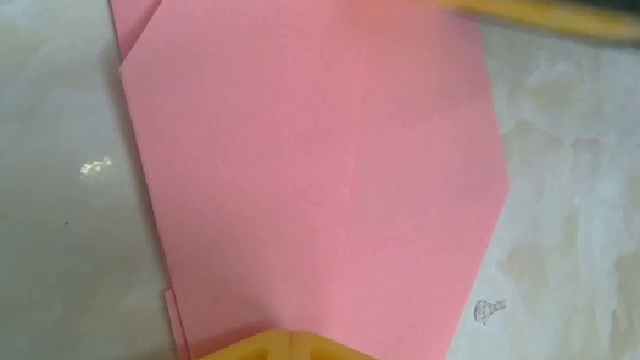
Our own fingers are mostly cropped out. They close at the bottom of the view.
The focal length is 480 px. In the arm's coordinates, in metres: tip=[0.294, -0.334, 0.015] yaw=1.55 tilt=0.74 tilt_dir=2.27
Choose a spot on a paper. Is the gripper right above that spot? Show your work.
Paper: pixel (320, 153)
Spot straight below the gripper: (282, 352)
Gap right in the image ≈ 0.008 m
Gap up in the image ≈ 0.040 m
Image right, in the arm's axes = (cos(yaw), sin(yaw)) = (cos(1.55), sin(1.55)) = (0.021, 1.000)
Image up, in the arm's axes = (-sin(yaw), cos(yaw)) = (-1.000, 0.021)
Move = gap right × image right + gap up × image up = 0.008 × (0.021, 1.000) + 0.040 × (-1.000, 0.021) = (-0.040, 0.009) m
Goal = tip + move = (0.294, -0.334) + (-0.040, 0.009) = (0.254, -0.325) m
Length of the move = √((-0.040)² + 0.009²) = 0.041 m
Lined up (within 0.02 m)? 0.041 ≥ 0.02, so no
